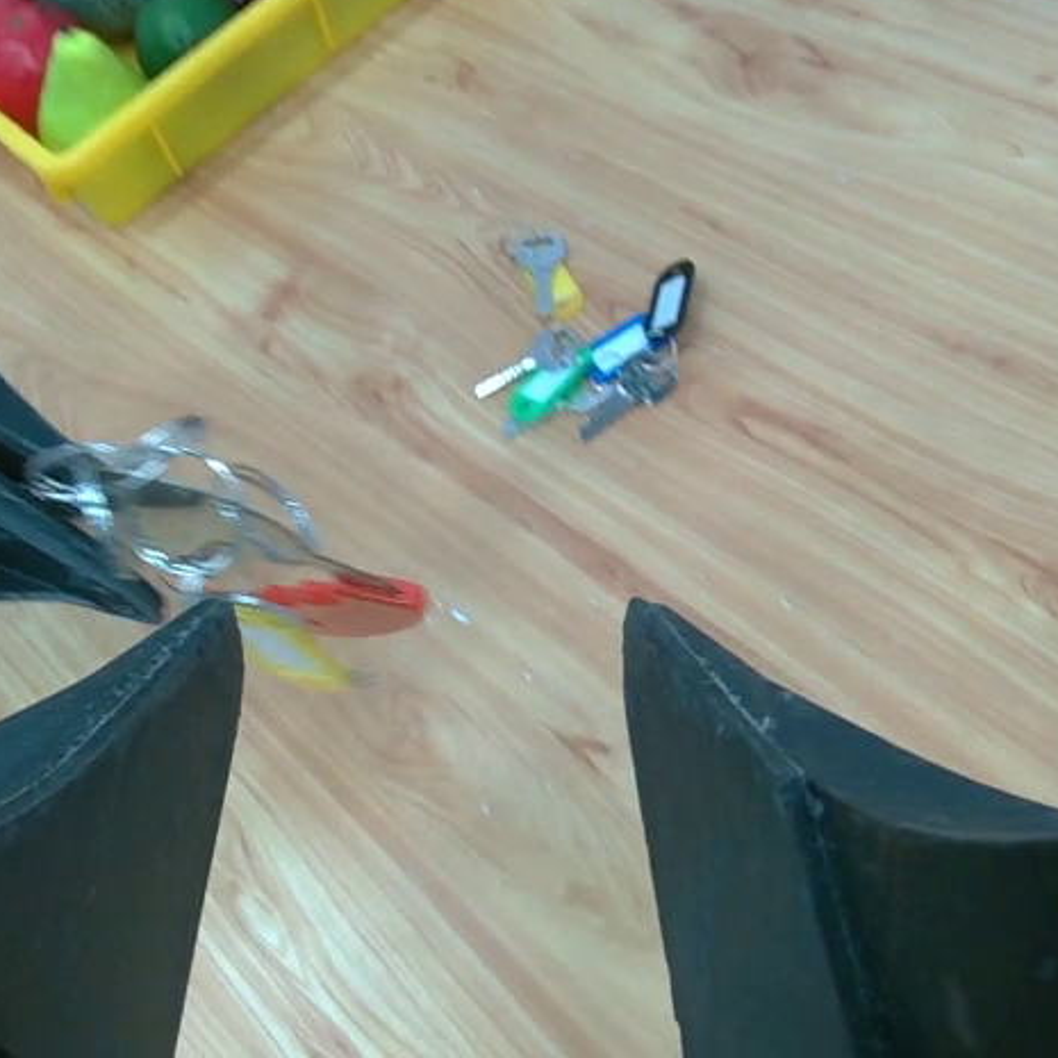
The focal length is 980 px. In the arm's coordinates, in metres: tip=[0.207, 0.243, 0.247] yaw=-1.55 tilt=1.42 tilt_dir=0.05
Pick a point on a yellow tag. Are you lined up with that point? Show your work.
Yellow tag: at (262, 624)
Spot straight below the gripper: (546, 891)
Error right in the picture ≈ -0.039 m
Error up in the picture ≈ 0.022 m
Picture right, in the arm's axes = (cos(yaw), sin(yaw)) = (cos(-1.55), sin(-1.55)) = (0.021, -1.000)
Picture up, in the arm's axes = (-sin(yaw), cos(yaw)) = (1.000, 0.021)
Move = error right × picture right + error up × picture up = -0.039 × (0.021, -1.000) + 0.022 × (1.000, 0.021) = (0.021, 0.039) m
New position = tip + move = (0.207, 0.243) + (0.021, 0.039) = (0.228, 0.282) m
Distance to move = √(0.021² + 0.039²) = 0.044 m
Lined up (within 0.02 m)? 0.044 ≥ 0.02, so no
